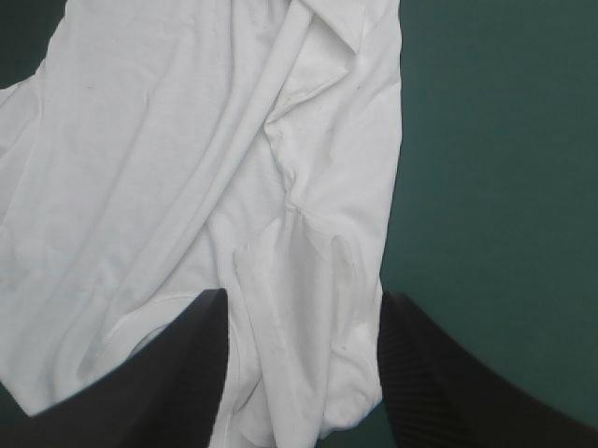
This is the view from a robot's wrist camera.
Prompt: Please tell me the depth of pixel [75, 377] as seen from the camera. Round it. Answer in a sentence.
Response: I'd estimate 0.37 m.

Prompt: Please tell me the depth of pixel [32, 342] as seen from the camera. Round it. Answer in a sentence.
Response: I'd estimate 0.37 m.

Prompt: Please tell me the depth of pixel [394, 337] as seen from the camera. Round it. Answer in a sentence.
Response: I'd estimate 0.10 m.

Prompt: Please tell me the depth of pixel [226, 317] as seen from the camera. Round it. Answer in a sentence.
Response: I'd estimate 0.12 m.

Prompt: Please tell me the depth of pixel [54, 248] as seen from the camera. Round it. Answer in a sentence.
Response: I'd estimate 0.38 m.

